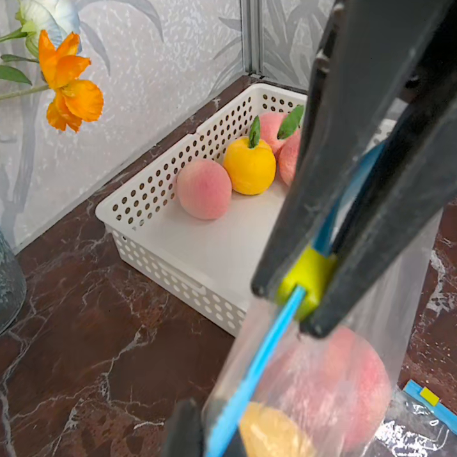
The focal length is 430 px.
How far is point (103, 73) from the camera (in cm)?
65.5
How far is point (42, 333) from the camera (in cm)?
47.3
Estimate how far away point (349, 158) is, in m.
0.082
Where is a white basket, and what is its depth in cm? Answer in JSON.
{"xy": [157, 227], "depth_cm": 57.4}
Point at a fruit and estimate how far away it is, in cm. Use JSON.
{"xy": [204, 185], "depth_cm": 54.1}
